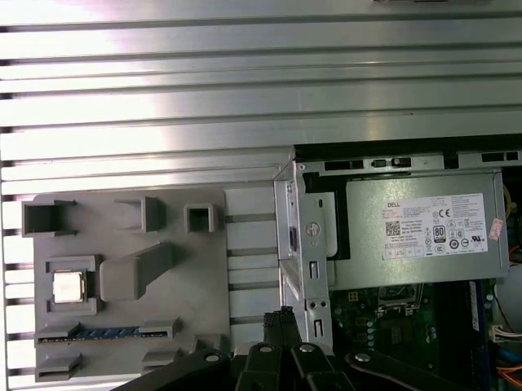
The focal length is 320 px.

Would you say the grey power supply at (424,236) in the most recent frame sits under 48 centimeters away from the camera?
yes
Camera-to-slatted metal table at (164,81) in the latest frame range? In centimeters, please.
about 38.6 centimeters
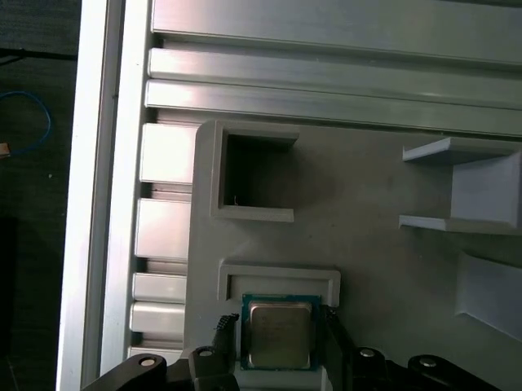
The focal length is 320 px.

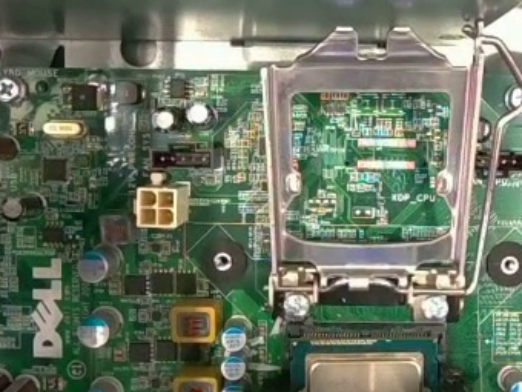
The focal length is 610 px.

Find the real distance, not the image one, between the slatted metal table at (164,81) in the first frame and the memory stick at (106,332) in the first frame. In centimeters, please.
about 29.6 centimeters
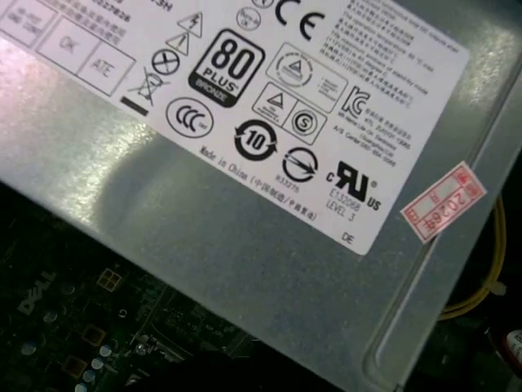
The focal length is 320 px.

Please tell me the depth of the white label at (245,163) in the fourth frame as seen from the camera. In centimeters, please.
about 5.2 centimeters
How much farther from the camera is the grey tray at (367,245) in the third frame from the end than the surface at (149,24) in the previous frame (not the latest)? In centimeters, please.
2.7 centimeters
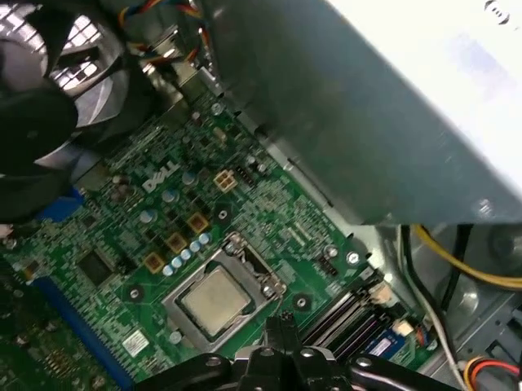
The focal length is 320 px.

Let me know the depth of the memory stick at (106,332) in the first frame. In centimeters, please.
about 35.4 centimeters
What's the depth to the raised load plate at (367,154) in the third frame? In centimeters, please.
about 15.7 centimeters
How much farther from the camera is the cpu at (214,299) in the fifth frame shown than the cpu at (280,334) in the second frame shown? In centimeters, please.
5.2 centimeters
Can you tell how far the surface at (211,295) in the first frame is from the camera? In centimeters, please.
about 37.4 centimeters
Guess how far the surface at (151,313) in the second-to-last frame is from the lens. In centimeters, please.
about 18.3 centimeters
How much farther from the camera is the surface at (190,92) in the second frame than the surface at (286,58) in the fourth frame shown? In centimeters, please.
11.6 centimeters
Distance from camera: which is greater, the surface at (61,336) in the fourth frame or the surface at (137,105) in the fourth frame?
the surface at (61,336) in the fourth frame
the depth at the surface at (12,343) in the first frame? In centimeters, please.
about 36.7 centimeters
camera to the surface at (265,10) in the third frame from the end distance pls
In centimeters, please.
about 12.0 centimeters
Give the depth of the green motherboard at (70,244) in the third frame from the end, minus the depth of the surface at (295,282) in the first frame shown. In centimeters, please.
-9.6 centimeters
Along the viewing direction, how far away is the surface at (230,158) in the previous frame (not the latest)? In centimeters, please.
about 5.2 centimeters
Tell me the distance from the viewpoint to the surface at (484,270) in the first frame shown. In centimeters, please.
about 23.2 centimeters
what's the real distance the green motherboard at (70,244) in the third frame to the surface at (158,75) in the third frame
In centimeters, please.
about 5.1 centimeters
